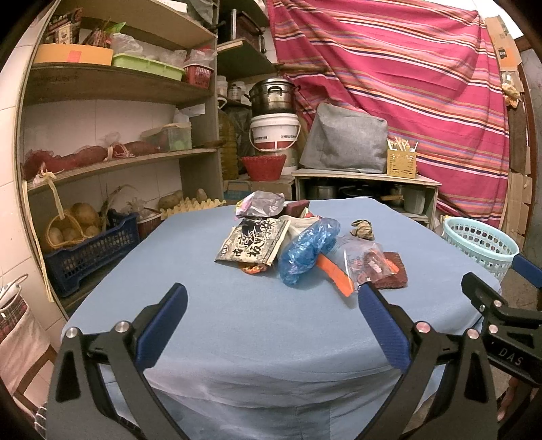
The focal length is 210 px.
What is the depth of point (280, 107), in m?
1.084
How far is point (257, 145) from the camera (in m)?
1.196
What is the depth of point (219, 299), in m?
0.266
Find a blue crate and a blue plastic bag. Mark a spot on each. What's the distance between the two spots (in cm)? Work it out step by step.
Blue crate: at (111, 246), depth: about 47.4 cm
Blue plastic bag: at (298, 259), depth: about 26.5 cm
Gap across the image: about 49.9 cm
Depth gap = 47.4 - 26.5 = 20.9 cm
Total distance = sqrt(gap across the image^2 + depth gap^2) = sqrt(49.9^2 + 20.9^2) = 54.1 cm
